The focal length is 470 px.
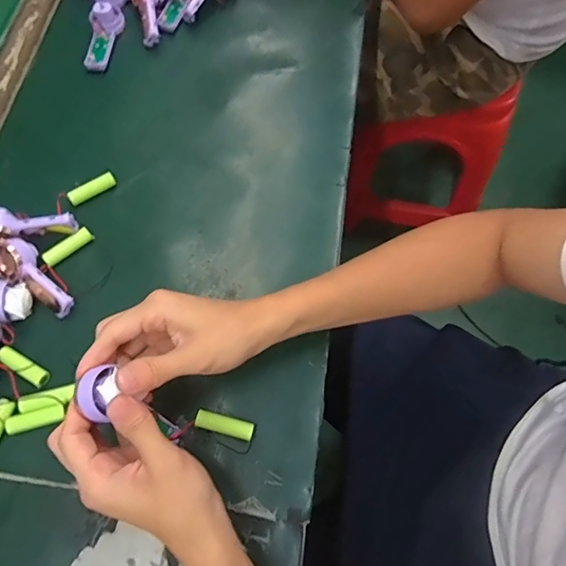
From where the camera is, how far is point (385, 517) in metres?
0.544

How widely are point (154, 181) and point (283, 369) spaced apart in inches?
9.50

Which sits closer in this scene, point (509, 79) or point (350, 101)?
point (350, 101)

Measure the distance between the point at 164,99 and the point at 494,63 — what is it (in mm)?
545

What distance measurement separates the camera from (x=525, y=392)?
54.2cm

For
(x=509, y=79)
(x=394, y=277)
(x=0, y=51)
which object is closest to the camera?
(x=394, y=277)

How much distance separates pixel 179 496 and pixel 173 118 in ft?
1.348

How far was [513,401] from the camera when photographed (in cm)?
54.3

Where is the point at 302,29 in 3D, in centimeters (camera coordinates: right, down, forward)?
(2.4, -31.5, 58.0)

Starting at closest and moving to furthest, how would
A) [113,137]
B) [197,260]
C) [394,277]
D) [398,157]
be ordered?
[394,277]
[197,260]
[113,137]
[398,157]

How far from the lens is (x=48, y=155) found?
522mm

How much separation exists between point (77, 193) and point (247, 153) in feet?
0.601

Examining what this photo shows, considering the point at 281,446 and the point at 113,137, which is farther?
the point at 113,137

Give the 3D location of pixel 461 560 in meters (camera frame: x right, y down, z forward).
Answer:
(0.196, 0.306, 0.512)

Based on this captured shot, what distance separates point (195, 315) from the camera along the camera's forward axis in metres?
0.342

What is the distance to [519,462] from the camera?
469mm

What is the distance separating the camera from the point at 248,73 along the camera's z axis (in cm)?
56.1

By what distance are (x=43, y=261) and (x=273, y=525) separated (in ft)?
1.066

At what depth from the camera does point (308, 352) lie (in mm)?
439

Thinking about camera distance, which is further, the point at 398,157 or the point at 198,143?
the point at 398,157

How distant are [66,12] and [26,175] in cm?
22.8

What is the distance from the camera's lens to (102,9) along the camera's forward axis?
57.7cm

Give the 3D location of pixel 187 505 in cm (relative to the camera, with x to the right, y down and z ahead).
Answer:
(-6.2, 14.4, 30.1)
